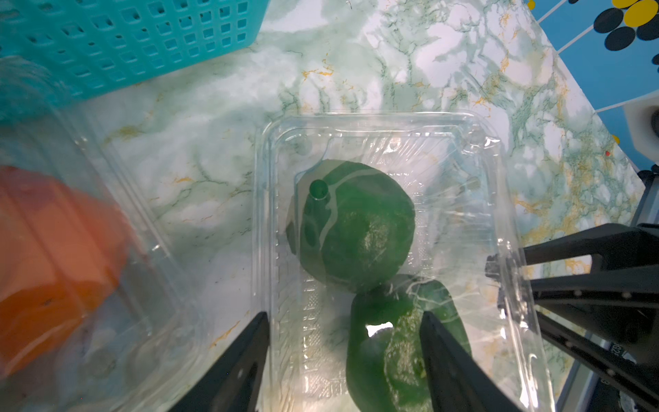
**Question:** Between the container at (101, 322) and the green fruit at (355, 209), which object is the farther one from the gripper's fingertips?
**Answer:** the container

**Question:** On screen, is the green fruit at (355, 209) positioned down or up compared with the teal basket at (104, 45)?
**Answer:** down

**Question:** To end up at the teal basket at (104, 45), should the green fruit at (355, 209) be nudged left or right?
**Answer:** left

